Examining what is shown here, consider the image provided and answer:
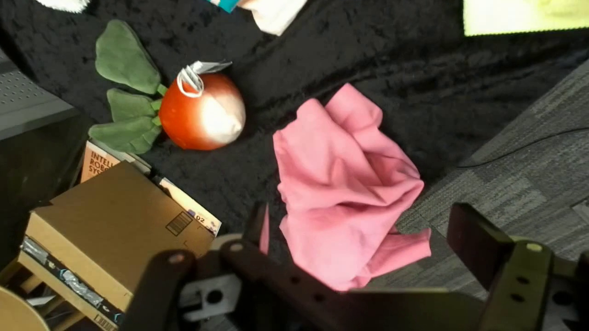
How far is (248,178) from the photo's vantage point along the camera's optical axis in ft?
1.290

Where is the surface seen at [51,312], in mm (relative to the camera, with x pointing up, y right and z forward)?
(-439, -735, 1016)

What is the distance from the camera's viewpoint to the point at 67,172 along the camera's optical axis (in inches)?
62.46

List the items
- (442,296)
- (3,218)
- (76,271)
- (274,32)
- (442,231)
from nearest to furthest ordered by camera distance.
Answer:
1. (442,296)
2. (274,32)
3. (76,271)
4. (442,231)
5. (3,218)

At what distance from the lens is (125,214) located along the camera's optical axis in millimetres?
793

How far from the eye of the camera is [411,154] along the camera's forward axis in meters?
0.328

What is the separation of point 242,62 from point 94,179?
2.118 feet

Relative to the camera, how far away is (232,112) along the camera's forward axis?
12.23 inches

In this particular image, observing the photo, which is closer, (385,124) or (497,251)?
(497,251)

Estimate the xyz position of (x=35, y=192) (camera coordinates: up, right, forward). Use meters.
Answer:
(-0.116, -1.188, 1.538)

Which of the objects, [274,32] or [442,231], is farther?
[442,231]

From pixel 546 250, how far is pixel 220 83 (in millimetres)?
269

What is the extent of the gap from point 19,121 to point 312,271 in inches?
45.74

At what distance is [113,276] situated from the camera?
0.689 meters

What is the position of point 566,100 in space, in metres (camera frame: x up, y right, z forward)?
(0.204, 0.823, 1.029)

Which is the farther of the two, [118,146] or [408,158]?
[118,146]

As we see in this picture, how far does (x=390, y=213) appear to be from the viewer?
0.305m

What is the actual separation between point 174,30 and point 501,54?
0.997ft

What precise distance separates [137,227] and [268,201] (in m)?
0.529

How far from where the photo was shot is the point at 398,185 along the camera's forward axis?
11.32 inches

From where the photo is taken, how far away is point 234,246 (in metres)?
0.114

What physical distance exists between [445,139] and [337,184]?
0.380ft

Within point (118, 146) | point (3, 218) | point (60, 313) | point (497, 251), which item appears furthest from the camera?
point (3, 218)
